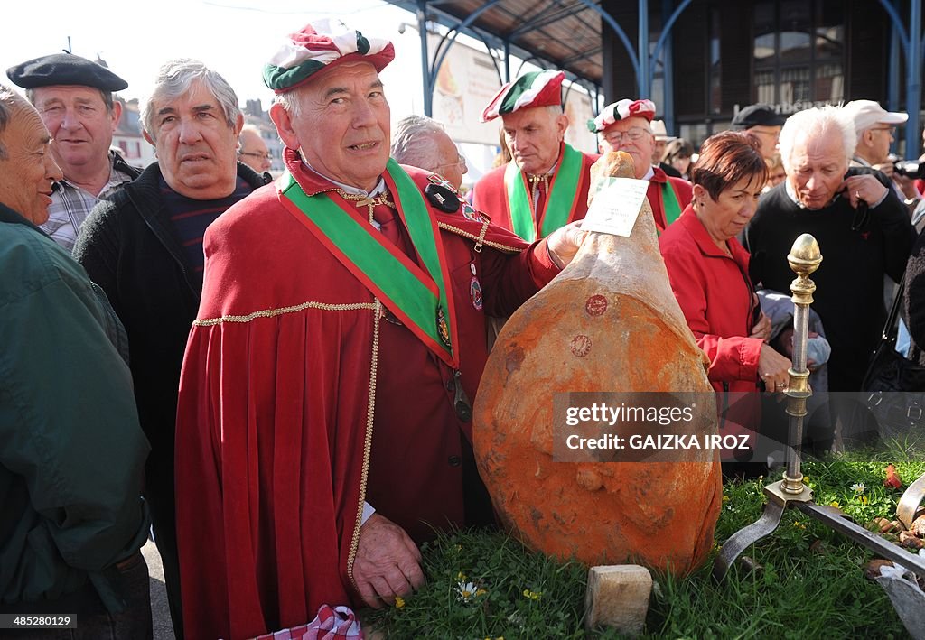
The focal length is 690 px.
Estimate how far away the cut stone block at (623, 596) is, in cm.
142.7
